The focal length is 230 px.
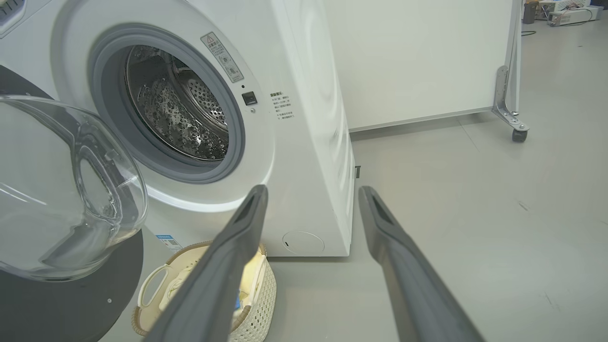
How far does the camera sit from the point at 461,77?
0.846 m

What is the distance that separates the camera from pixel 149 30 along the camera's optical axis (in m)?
0.352

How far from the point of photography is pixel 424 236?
59.2 cm

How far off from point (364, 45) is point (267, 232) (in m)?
0.715

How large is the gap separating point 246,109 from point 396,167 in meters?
0.637

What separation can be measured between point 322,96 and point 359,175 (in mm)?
453

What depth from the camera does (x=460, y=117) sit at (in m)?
1.013

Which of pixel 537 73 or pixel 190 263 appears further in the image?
pixel 537 73

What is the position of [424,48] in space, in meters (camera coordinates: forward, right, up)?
(0.812, 0.434, 0.415)

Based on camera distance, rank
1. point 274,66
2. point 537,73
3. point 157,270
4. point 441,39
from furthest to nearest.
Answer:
point 537,73, point 441,39, point 157,270, point 274,66

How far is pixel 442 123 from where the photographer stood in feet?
3.334

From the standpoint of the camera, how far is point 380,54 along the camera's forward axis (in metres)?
0.841

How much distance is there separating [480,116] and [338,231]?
2.920ft

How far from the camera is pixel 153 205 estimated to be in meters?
0.593

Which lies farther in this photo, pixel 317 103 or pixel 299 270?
pixel 299 270

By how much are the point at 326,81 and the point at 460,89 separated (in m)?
0.636

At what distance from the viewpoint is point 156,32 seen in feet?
1.155

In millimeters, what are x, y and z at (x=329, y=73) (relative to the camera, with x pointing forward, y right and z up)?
(604, 73, 241)

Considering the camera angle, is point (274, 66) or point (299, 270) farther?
point (299, 270)

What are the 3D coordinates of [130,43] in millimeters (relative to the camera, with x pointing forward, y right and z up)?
(368, -272, 197)

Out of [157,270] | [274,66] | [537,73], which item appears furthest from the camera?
[537,73]

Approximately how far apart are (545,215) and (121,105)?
1.010m

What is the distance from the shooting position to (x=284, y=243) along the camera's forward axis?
58.9 cm
